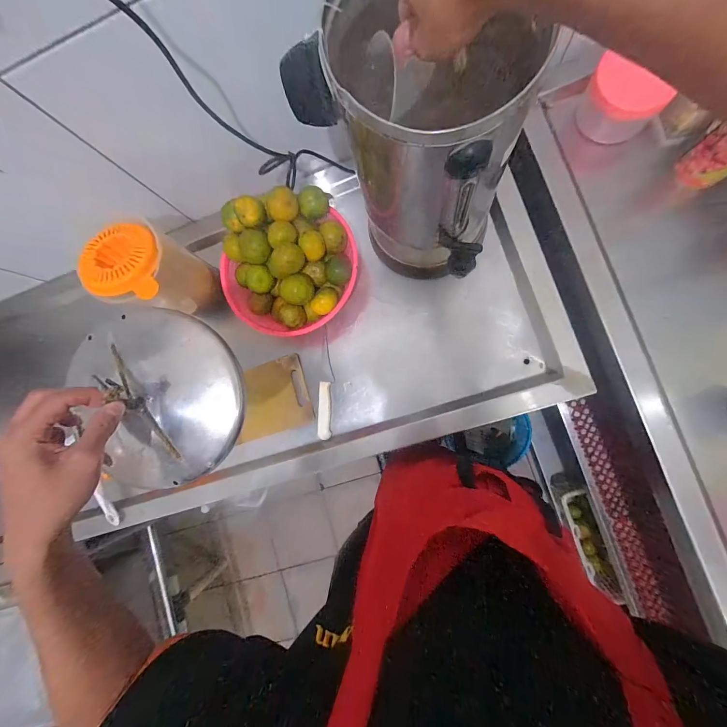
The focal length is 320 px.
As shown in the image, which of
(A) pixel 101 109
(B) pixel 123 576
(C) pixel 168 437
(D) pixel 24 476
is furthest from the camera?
(B) pixel 123 576

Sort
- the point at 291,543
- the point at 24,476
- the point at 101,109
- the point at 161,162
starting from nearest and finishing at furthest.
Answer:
1. the point at 24,476
2. the point at 101,109
3. the point at 161,162
4. the point at 291,543

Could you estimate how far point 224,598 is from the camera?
140.5cm

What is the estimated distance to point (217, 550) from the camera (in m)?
1.49

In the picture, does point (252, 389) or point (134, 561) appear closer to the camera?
point (252, 389)

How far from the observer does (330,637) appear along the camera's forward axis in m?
0.25

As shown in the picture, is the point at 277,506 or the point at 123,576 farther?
the point at 277,506

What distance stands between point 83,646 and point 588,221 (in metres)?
1.64

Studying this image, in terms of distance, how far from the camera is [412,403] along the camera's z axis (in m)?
0.65

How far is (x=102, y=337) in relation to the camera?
0.37m

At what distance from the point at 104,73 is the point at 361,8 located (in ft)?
1.40

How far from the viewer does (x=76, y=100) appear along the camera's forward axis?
47.5 centimetres

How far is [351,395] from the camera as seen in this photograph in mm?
655

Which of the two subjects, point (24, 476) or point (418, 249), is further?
point (418, 249)

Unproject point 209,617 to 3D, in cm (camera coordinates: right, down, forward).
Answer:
(-65.2, 107.6, 134.6)

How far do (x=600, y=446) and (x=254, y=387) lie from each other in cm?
87.1

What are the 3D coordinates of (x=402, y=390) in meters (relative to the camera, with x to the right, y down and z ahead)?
(0.081, 0.056, 0.655)

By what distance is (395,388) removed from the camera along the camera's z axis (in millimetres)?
655

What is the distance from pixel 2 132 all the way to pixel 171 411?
0.55 m

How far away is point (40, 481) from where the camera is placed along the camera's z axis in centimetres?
25.7

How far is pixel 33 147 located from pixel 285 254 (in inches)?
18.77

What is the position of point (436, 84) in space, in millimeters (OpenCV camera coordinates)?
(74, -282, 322)

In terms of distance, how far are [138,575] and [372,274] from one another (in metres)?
1.11
